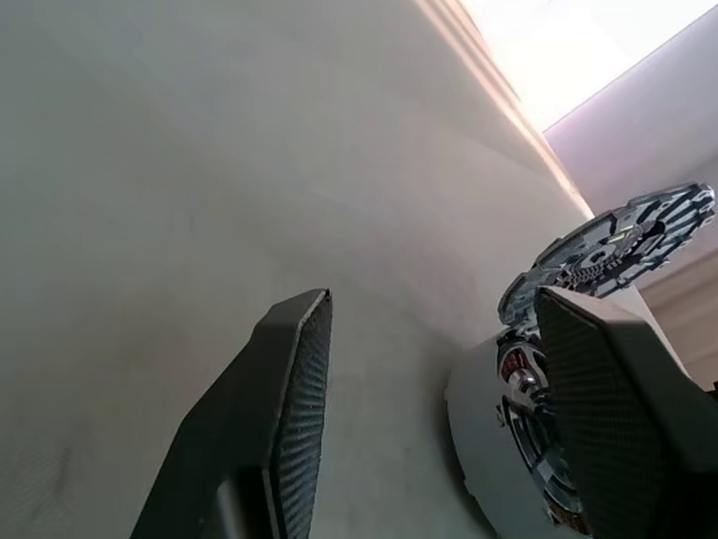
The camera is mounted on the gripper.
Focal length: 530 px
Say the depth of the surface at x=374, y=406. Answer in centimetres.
approx. 18.5 centimetres

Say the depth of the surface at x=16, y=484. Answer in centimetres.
approx. 9.5 centimetres

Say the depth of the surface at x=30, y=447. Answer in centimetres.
approx. 9.9 centimetres

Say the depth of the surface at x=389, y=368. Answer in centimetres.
approx. 20.1 centimetres

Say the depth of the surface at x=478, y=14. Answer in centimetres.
approx. 83.9 centimetres

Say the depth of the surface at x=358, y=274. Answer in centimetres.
approx. 21.7 centimetres

